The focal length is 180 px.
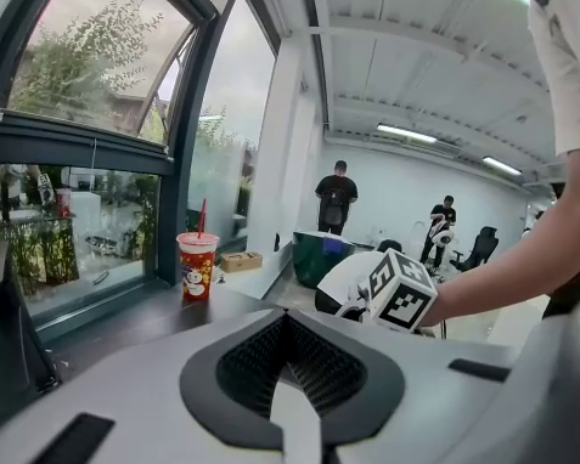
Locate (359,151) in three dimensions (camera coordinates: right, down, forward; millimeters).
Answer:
(1606, -1852, 3858)

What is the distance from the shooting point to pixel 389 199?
3833 mm

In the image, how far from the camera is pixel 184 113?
66.7 cm

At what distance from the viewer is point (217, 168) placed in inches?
50.35

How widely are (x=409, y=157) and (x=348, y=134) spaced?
152.9 centimetres

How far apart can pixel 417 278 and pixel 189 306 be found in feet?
1.359

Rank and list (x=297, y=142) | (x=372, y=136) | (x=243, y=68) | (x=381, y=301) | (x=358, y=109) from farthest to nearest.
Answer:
(x=372, y=136) > (x=358, y=109) > (x=297, y=142) > (x=243, y=68) > (x=381, y=301)

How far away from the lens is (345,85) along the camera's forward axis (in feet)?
7.847

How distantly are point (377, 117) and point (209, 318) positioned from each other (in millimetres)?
3911

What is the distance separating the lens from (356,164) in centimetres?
389.9

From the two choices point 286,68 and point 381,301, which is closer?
point 381,301

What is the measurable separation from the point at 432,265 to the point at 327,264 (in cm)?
307.2

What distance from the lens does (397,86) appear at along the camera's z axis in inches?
82.62

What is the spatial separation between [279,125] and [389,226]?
351.5cm

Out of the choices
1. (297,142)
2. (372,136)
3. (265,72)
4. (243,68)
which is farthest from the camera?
(372,136)

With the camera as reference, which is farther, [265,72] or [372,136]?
[372,136]

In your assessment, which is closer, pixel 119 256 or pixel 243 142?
pixel 119 256

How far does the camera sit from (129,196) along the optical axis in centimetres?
64.6

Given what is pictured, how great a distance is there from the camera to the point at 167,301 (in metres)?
0.340

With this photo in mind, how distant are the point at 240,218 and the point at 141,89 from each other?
56.40 inches

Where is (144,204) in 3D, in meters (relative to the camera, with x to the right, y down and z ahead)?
(-0.701, -0.126, 0.733)

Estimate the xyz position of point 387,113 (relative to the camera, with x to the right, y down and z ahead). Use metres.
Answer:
(1.778, -2.128, 2.731)

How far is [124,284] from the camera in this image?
681 millimetres
